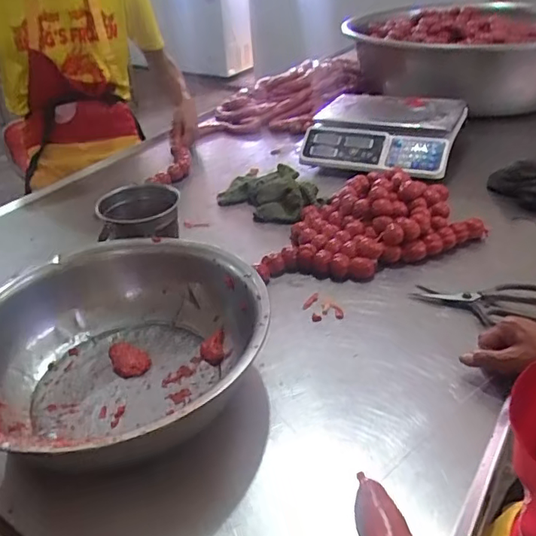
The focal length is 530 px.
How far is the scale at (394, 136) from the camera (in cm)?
123.5
